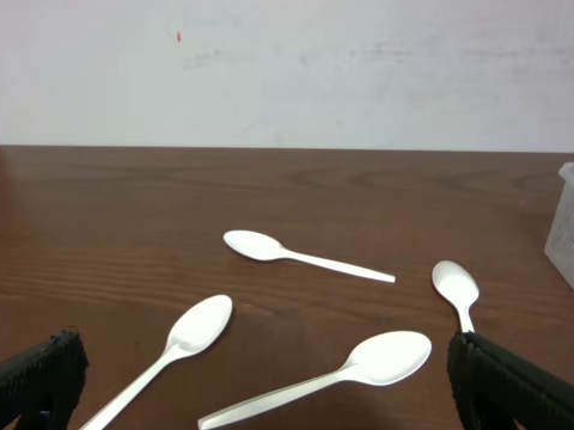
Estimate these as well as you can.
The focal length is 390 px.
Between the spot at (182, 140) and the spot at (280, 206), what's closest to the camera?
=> The nearer one is the spot at (280, 206).
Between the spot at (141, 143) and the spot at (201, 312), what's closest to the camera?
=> The nearer one is the spot at (201, 312).
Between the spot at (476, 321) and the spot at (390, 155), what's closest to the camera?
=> The nearer one is the spot at (476, 321).
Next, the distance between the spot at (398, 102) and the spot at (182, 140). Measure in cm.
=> Close to 33.2 cm.
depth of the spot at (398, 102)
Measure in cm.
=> 56.0 cm or so.
